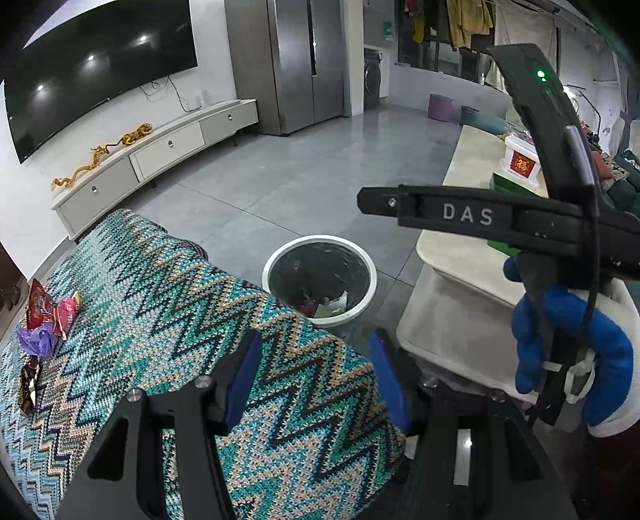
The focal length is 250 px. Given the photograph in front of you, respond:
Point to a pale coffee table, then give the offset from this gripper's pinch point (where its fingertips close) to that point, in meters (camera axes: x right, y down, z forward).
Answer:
[460, 248], offset (0.233, -0.069, 0.217)

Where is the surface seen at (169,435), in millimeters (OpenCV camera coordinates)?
(-122, 137, 141)

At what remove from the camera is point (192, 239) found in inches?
40.93

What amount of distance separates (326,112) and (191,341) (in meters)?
2.509

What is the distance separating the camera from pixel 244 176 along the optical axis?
4.658 feet

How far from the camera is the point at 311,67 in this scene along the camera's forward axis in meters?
1.615

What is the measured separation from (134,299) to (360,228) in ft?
2.997

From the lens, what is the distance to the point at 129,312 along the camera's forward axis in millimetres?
226

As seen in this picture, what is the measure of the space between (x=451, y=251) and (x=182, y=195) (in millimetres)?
1525

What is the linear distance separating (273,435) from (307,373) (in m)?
0.057

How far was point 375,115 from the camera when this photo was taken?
244.7 cm

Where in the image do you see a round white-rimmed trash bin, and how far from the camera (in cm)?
(370, 276), 51.7 cm

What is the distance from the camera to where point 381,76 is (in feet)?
8.212

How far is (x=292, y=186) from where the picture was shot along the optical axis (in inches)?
50.64

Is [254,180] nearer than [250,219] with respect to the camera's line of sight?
No

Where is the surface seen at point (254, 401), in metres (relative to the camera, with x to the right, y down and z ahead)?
(-0.048, 0.102, 0.167)

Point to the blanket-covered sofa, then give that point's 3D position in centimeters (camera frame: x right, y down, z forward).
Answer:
(180,320), at (-13.7, 5.1, 21.8)

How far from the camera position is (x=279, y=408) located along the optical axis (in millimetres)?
163

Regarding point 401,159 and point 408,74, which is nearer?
point 401,159

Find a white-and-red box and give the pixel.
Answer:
(522,158)

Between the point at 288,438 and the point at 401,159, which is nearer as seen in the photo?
the point at 288,438
